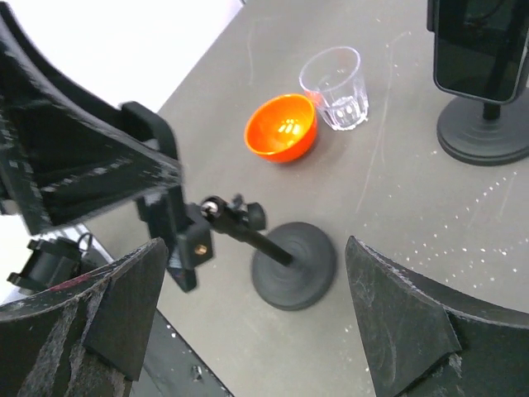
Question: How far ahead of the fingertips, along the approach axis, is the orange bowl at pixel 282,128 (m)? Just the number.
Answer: 0.330

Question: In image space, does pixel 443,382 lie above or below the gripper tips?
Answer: below

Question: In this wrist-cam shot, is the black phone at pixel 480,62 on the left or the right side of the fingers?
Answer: right

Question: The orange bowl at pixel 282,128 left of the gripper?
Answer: nope

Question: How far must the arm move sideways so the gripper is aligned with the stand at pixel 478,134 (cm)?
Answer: 25.0 to the right

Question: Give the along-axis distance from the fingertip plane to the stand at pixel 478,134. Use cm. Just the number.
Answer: 21.4

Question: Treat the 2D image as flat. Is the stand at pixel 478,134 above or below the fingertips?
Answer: above

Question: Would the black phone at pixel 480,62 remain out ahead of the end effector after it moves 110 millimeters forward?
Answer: yep

